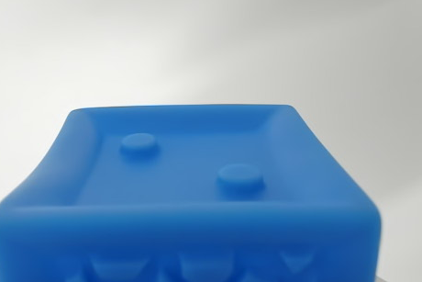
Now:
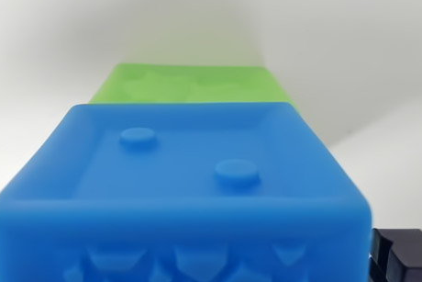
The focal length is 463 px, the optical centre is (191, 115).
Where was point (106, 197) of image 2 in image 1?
moved
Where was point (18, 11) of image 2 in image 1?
out of view
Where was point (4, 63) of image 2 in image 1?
out of view
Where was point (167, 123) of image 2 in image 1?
moved
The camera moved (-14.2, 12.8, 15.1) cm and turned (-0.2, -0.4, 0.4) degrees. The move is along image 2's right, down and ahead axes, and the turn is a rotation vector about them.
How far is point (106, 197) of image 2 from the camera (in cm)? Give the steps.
Match in image 1: it moved, so can't triangulate
Estimated depth ~ 7.2 cm
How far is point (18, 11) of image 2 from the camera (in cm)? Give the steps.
Match in image 1: out of view, so can't triangulate
Estimated depth ~ 15.8 cm
